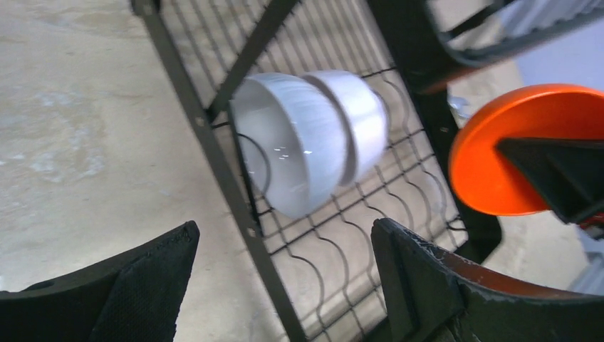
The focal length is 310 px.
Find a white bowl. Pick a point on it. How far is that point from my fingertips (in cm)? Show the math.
Where the fingertips would meet: at (290, 225), depth ≈ 14.8 cm
White bowl: at (285, 115), depth ≈ 19.6 cm
Ahead = object depth - fingertip depth = 19.6 - 14.8 = 4.8 cm
Right of the fingertips ≈ -0.5 cm
Down from the fingertips ≈ -6.2 cm
Distance = sqrt(ahead^2 + right^2 + down^2) = sqrt(4.8^2 + (-0.5)^2 + (-6.2)^2) = 7.9 cm
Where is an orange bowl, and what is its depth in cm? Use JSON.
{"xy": [544, 110], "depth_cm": 21.5}
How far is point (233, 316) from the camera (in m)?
0.276
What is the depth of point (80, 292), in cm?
7.0
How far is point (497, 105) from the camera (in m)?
0.208
